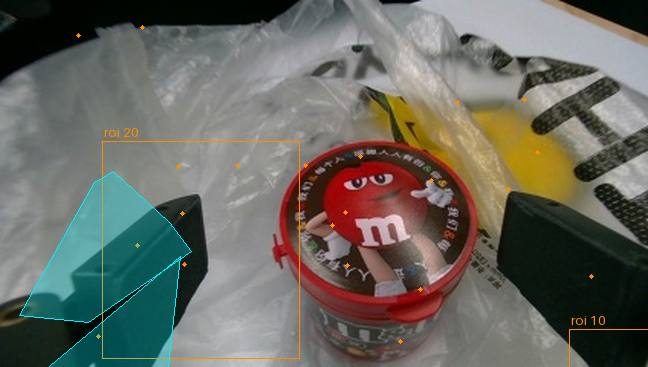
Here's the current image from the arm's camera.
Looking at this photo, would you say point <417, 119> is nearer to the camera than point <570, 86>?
no
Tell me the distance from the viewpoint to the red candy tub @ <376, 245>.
roughly 3.9 inches
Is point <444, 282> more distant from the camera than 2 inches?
yes
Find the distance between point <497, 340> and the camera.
roughly 5.5 inches
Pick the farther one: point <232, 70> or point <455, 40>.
point <232, 70>
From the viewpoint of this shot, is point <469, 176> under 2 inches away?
no
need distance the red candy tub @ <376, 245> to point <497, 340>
roughly 3.4 inches
